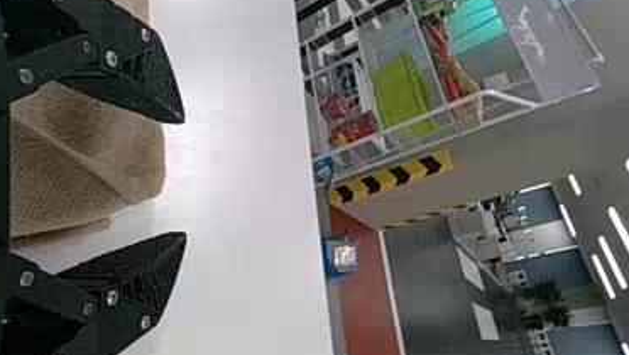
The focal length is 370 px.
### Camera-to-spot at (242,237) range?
~321mm

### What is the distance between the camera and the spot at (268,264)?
~337mm

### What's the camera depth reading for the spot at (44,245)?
~188mm

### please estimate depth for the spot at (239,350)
~274mm

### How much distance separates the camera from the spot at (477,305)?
~6113mm

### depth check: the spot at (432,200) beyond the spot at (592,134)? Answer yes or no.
yes

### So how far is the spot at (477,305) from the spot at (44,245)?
~6913mm

